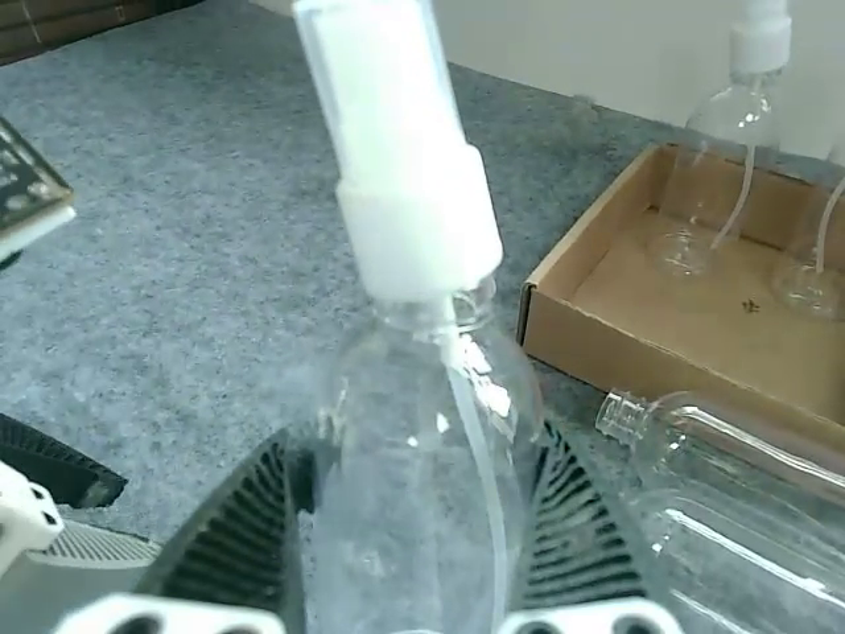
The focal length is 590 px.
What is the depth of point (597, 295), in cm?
30.7
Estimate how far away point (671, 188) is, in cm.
33.3
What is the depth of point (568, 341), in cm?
25.3
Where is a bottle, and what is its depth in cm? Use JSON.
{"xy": [732, 128], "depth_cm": 26.5}
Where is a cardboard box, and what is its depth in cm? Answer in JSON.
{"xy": [676, 337], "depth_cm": 28.6}
